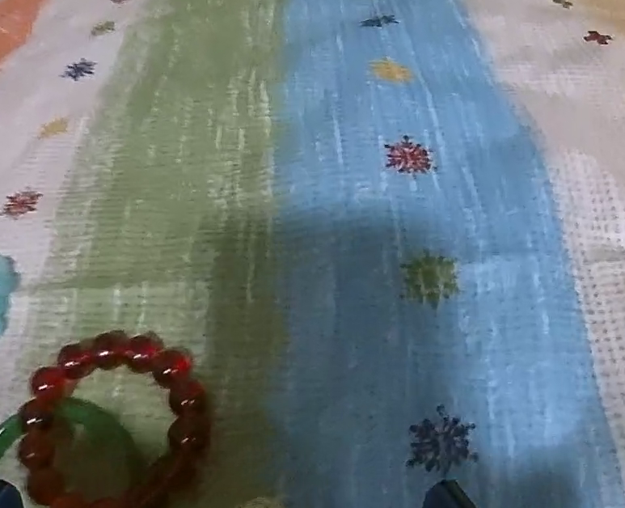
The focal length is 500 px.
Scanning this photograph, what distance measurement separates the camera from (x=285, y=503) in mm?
138

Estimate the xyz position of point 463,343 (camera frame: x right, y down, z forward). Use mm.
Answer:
(52, 28, 162)

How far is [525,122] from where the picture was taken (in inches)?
8.67

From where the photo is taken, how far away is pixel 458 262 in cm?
18.0

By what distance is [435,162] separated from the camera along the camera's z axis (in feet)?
0.684

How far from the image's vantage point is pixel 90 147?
244 mm

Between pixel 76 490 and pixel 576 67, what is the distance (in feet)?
1.059

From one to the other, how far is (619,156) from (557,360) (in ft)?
0.389

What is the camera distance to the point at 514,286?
17.2cm

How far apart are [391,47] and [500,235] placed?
136 millimetres

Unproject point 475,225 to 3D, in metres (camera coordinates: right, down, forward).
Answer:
(0.064, -0.013, 0.188)

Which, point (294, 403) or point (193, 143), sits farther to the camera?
point (193, 143)

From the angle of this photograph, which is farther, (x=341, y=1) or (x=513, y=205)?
(x=341, y=1)

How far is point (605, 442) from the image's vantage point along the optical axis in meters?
0.135

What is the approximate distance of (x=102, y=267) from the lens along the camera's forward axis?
19.7 cm

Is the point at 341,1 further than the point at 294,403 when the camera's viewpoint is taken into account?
Yes

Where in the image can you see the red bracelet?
[114,441]

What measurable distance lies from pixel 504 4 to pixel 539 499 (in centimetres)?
29.9
